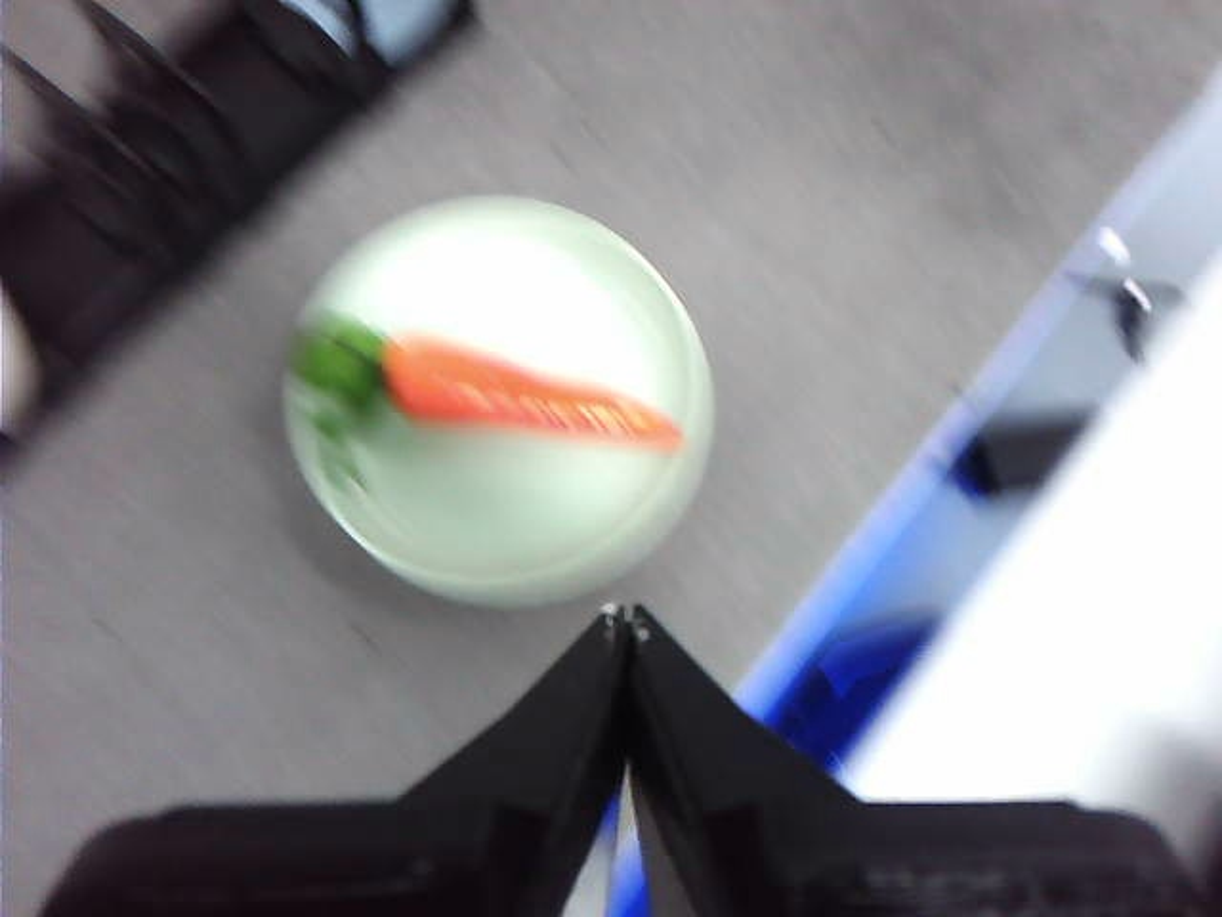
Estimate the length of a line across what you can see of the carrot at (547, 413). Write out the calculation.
Real size ~ 14.8 cm
Edges: (382, 366), (672, 449)
Size in the image = sqrt((672 - 382)**2 + (449 - 366)**2) = 302 px
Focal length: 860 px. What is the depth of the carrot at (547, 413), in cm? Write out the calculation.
Depth = focal length * real size / size in the image = 860 * 14.8 / 302 = 42.1 cm
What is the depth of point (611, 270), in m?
0.461
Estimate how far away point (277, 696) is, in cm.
40.1
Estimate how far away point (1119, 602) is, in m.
0.394
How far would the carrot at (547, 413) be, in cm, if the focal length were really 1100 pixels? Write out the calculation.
Depth = focal length * real size / size in the image = 1100 * 14.8 / 302 = 53.9 cm
